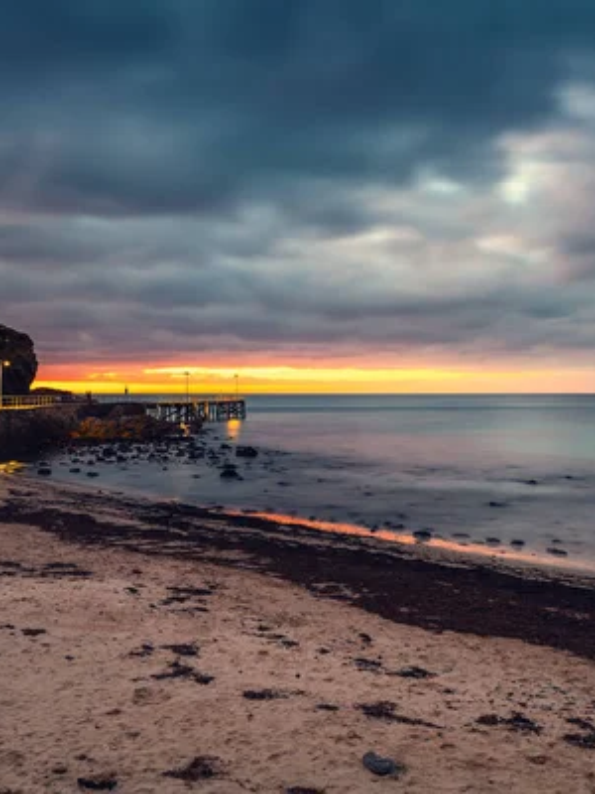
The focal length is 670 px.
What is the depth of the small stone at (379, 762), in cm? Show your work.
Opposite edges: (361, 758), (400, 771)
Real size: about 46.0 cm
Size in the image = sqrt((400 - 361)^2 + (771 - 758)^2) = 41 px
Distance from the camera = focal length * real size / size in the image = 670 * 46.0 / 41 = 751.7 cm
